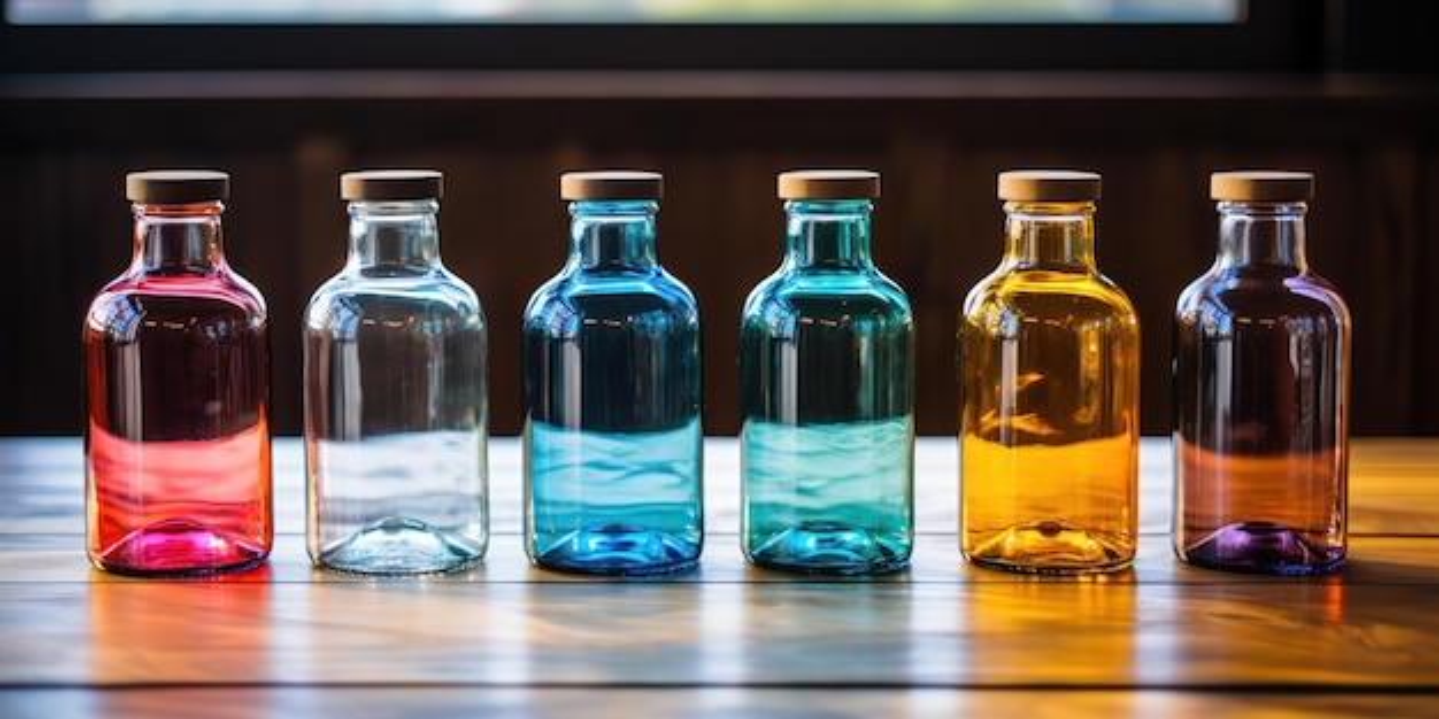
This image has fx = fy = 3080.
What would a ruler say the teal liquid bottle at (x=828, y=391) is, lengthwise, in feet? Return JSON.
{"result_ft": 0.6}

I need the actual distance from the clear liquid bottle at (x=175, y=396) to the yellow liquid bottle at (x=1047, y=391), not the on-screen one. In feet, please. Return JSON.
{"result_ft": 1.2}

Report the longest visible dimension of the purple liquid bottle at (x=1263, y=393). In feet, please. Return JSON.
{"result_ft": 0.6}

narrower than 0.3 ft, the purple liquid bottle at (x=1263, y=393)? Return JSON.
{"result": true}

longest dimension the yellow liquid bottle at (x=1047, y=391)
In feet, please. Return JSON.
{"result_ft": 0.6}

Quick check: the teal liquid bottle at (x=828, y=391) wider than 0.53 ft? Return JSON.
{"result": false}

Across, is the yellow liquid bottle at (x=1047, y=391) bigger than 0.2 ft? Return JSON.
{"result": true}

